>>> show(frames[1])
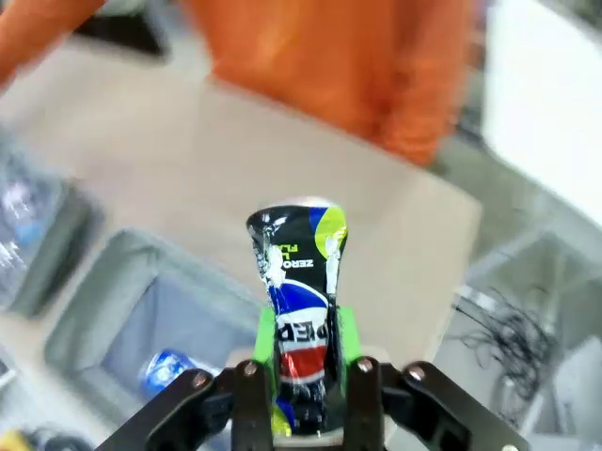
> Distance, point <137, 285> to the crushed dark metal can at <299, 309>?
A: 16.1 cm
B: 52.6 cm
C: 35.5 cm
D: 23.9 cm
C: 35.5 cm
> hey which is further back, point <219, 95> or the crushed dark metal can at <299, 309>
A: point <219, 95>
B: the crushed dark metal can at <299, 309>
A: point <219, 95>
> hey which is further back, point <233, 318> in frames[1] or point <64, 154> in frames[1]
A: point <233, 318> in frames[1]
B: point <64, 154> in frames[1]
B: point <64, 154> in frames[1]
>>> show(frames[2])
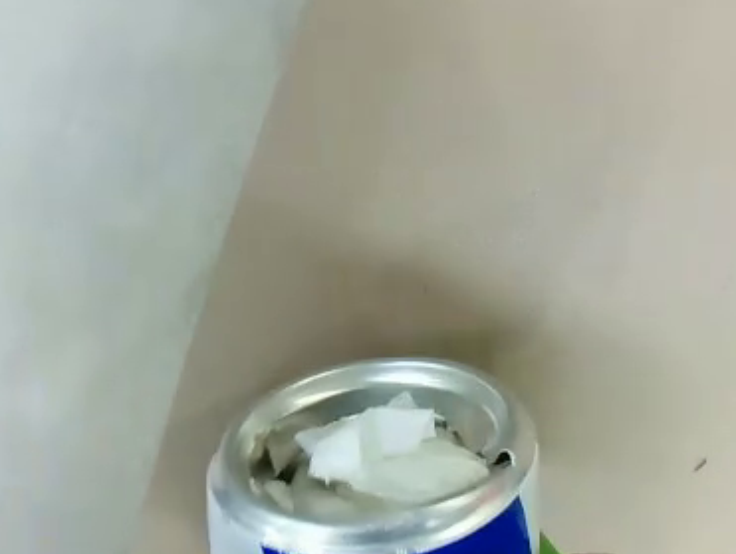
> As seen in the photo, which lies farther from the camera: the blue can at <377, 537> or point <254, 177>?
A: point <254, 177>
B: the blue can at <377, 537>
A: point <254, 177>
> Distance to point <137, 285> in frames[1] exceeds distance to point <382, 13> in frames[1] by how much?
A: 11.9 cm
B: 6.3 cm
B: 6.3 cm
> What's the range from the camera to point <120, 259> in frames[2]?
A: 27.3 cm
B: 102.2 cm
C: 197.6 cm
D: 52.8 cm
B: 102.2 cm
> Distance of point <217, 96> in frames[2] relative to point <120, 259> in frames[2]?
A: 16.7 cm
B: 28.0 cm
B: 28.0 cm
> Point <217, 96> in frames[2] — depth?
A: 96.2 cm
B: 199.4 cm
A: 96.2 cm
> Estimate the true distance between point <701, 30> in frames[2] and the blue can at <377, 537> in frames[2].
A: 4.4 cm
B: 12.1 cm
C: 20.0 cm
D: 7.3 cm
B: 12.1 cm
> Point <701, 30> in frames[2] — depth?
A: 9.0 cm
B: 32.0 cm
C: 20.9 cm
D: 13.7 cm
D: 13.7 cm
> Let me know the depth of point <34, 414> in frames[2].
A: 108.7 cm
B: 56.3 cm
A: 108.7 cm
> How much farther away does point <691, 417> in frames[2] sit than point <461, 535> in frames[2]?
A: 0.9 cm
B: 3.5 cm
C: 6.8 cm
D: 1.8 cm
C: 6.8 cm
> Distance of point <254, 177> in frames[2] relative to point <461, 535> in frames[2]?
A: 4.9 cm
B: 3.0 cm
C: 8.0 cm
C: 8.0 cm
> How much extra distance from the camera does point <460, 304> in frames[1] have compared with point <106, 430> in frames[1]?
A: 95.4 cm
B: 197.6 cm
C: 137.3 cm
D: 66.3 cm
A: 95.4 cm
